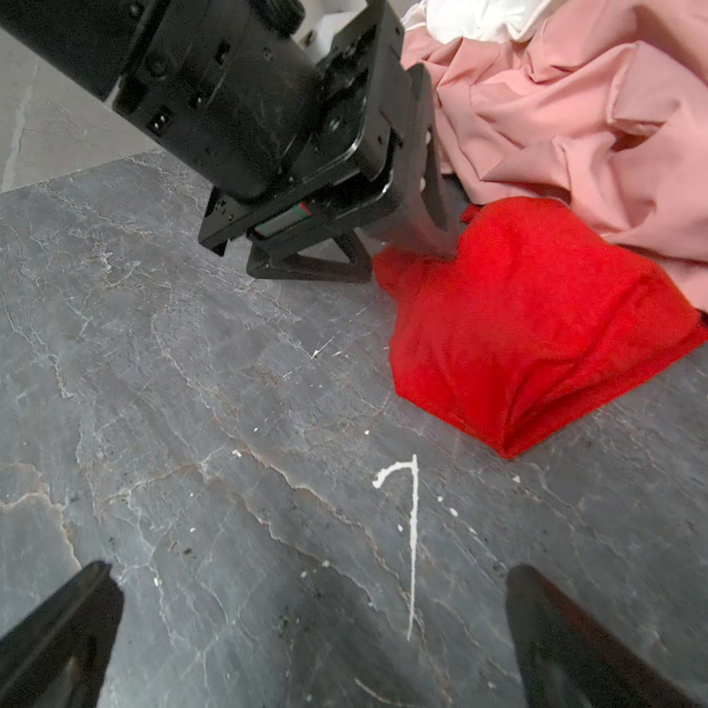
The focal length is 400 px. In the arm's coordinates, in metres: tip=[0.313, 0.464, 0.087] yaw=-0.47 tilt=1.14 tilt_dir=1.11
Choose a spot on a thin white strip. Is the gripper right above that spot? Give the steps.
Thin white strip: at (413, 534)
Where the gripper would land: (309, 624)
Gap right in the image ≈ 0.045 m
Gap up in the image ≈ 0.030 m
Image right, in the arm's axes = (cos(yaw), sin(yaw)) = (cos(-0.47), sin(-0.47)) = (0.892, -0.453)
Image up, in the arm's axes = (-sin(yaw), cos(yaw)) = (0.453, 0.892)
Move = gap right · image right + gap up · image up = 0.045 · (0.892, -0.453) + 0.030 · (0.453, 0.892) = (0.054, 0.006) m
Target = tip + move = (0.313, 0.464) + (0.054, 0.006) = (0.367, 0.470) m
Length of the move = √(0.054² + 0.006²) = 0.054 m
Lined up (within 0.02 m)? 0.054 ≥ 0.02, so no
